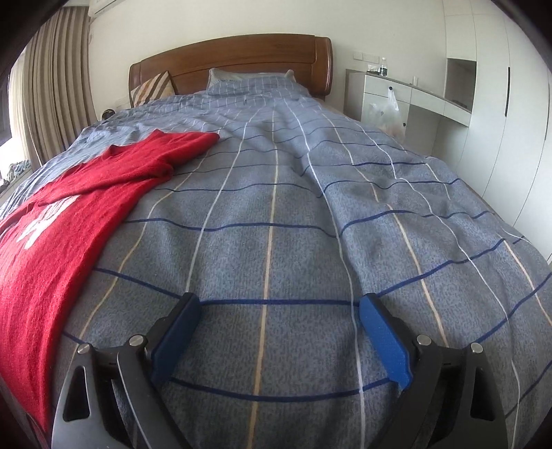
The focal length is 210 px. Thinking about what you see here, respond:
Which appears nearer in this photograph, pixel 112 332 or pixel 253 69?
pixel 112 332

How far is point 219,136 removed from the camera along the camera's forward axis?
290 millimetres

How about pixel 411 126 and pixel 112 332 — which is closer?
pixel 112 332

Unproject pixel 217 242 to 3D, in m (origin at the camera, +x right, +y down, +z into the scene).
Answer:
(-0.037, 0.003, 0.124)

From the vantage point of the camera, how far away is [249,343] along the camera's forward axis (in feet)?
0.27

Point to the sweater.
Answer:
(51, 235)

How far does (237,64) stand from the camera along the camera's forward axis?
120.2 centimetres

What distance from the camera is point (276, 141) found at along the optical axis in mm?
282

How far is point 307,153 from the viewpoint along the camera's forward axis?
0.24 meters

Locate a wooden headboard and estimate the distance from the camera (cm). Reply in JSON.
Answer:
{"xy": [241, 58], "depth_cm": 117.4}

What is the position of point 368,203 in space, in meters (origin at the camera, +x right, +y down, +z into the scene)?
(0.066, -0.025, 0.144)

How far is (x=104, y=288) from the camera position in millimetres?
92

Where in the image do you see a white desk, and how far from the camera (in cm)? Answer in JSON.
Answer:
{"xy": [414, 93], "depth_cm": 105.8}

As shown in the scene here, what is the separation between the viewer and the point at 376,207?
0.463 feet

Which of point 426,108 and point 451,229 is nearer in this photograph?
point 451,229

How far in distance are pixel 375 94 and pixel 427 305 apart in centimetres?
157.5

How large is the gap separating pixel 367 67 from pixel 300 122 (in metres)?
1.77

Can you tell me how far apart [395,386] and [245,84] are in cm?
152.1

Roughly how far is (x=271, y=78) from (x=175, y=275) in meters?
1.52

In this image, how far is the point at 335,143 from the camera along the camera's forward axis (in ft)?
0.79
